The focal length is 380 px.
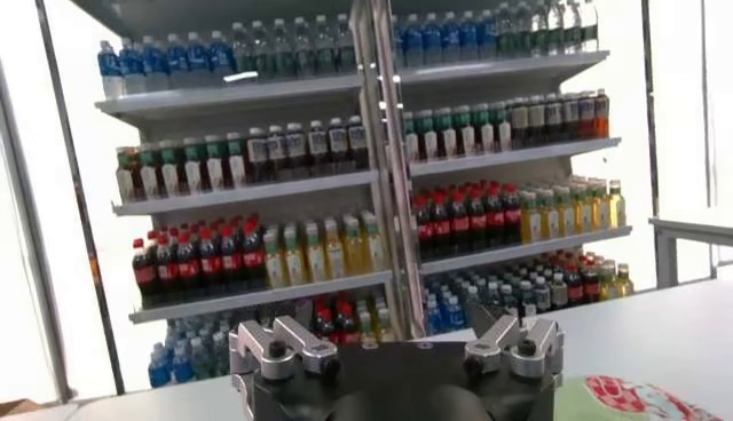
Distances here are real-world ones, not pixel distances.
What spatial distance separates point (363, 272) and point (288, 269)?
10.50 inches

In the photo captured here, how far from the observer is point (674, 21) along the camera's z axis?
205.8 cm

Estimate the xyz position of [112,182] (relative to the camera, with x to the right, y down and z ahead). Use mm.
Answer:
(-1155, -154, 1703)

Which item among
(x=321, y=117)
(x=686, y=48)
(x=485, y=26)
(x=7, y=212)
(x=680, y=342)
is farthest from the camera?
(x=686, y=48)

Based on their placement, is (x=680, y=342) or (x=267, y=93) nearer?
(x=680, y=342)

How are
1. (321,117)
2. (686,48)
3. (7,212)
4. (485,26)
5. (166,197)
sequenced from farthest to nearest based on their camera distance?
(686,48)
(7,212)
(321,117)
(485,26)
(166,197)

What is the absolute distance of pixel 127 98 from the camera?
123.0 cm

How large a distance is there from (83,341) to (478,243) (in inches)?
76.32

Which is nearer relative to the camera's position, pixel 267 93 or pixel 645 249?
pixel 267 93

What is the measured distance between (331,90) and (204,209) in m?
0.723

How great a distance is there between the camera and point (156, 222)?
5.084 feet

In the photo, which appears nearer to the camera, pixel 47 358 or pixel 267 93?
pixel 267 93

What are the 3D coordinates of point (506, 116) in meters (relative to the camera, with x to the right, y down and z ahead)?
(0.530, -0.380, 1.427)

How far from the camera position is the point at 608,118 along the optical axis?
4.860ft

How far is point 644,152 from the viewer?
2116 mm

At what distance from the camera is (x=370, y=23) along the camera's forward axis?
1.202 meters

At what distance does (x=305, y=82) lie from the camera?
1.285 metres

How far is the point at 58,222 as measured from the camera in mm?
1778

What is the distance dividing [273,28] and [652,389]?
138.7cm

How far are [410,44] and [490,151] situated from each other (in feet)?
1.628

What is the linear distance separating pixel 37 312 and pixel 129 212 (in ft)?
3.464

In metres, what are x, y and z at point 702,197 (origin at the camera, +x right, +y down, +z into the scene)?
(1.991, -0.113, 2.219)

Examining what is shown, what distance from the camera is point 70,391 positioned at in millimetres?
1837
